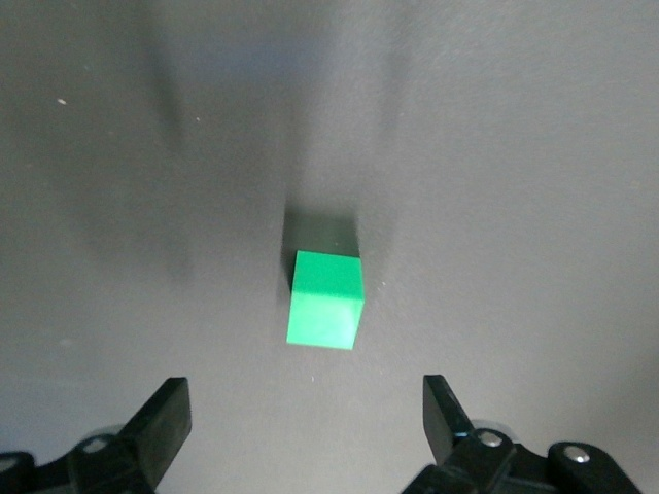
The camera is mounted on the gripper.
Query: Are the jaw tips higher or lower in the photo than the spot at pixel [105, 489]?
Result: In the photo, the jaw tips appear higher than the spot at pixel [105, 489].
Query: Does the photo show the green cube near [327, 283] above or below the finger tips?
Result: In the photo, the green cube near [327, 283] is above the finger tips.
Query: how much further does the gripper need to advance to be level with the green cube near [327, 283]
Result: The green cube near [327, 283]: 33 mm.
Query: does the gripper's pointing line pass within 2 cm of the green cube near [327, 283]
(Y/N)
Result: N
